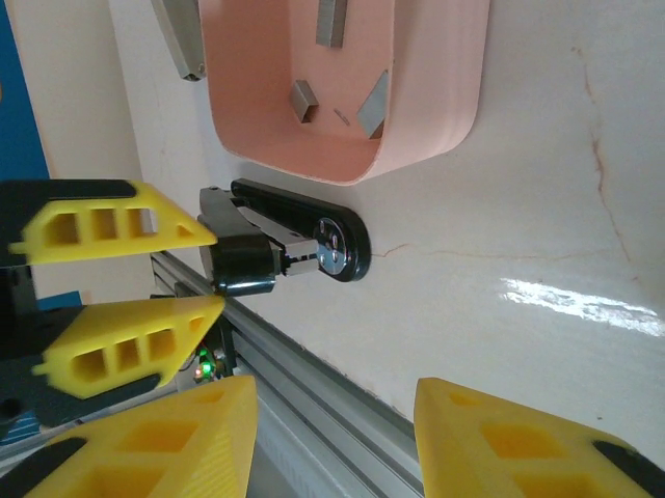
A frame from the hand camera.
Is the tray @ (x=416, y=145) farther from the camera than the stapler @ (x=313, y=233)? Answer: nope
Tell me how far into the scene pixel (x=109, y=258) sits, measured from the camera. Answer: Estimated at 71.5cm.
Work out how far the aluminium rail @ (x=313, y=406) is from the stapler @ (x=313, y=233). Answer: Around 13.8cm, point to point.
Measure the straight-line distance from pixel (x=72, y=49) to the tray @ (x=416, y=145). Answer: Around 73.7cm, point to point.
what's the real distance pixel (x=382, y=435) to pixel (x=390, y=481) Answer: It's about 2.8cm.
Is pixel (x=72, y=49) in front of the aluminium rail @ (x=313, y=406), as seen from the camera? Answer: nope
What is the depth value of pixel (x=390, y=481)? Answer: Close to 22.0cm.
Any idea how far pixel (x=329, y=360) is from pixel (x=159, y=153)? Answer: I'd say 40.1cm.
